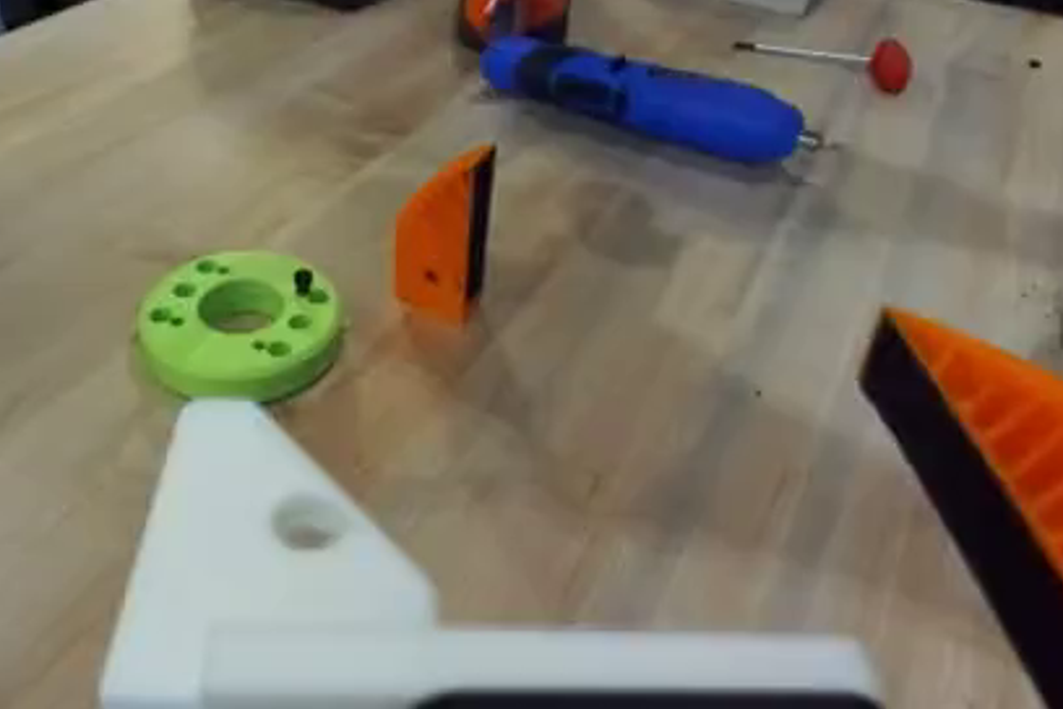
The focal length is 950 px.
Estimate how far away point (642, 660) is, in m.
0.101
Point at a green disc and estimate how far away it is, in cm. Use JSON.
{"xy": [238, 316], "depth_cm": 44.3}
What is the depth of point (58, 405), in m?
0.394
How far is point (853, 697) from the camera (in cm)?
9.8
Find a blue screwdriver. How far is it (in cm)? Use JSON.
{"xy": [702, 113], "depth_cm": 56.6}
